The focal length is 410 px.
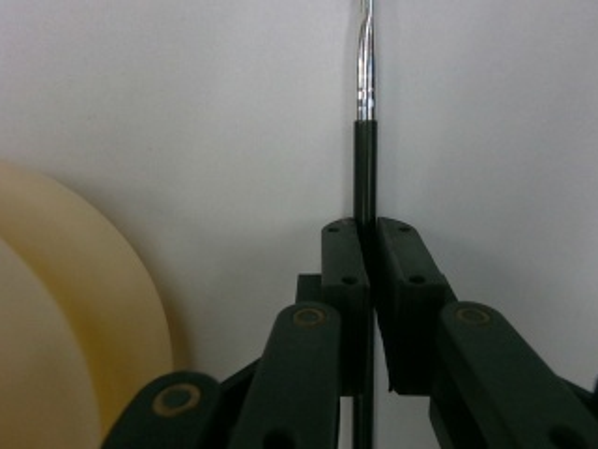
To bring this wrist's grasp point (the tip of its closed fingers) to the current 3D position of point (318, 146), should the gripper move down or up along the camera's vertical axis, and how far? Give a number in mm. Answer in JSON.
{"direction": "up", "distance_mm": 29}

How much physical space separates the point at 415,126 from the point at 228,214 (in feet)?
0.193

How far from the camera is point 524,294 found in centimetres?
11.4

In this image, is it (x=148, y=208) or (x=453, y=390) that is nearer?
(x=453, y=390)

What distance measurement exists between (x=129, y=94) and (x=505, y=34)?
105mm

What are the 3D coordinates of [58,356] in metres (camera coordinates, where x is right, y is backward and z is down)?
(-0.042, -0.074, 0.023)

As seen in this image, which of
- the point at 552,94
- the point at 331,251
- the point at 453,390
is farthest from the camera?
the point at 552,94

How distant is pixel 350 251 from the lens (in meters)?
0.084

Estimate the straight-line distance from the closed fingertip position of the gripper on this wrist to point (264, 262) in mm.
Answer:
31

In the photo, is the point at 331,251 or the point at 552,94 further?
the point at 552,94

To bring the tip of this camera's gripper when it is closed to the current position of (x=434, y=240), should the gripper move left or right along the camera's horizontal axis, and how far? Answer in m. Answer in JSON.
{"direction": "right", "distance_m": 0.020}

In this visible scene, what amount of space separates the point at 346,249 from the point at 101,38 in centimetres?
9.2

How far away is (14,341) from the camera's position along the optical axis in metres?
0.068

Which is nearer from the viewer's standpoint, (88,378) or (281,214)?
(88,378)

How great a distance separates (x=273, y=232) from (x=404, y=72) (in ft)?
0.191

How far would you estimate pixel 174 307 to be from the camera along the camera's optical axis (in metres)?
0.127

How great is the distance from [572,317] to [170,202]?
123mm

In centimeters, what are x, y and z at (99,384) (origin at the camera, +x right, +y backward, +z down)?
(-3.8, -8.1, 3.1)

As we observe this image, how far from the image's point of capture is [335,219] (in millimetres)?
115

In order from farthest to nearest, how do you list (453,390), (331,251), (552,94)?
(552,94) → (331,251) → (453,390)

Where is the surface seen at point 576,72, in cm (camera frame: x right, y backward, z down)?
(7.6, -10.4, -4.2)

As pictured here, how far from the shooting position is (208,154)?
0.389 feet

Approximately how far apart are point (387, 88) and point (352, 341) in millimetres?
70

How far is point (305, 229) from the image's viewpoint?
11.9cm

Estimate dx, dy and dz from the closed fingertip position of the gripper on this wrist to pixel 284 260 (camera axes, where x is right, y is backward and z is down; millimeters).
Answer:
(-23, -8, 3)

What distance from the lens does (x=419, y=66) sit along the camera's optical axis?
0.108m

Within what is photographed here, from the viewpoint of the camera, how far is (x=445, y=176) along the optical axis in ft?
0.367
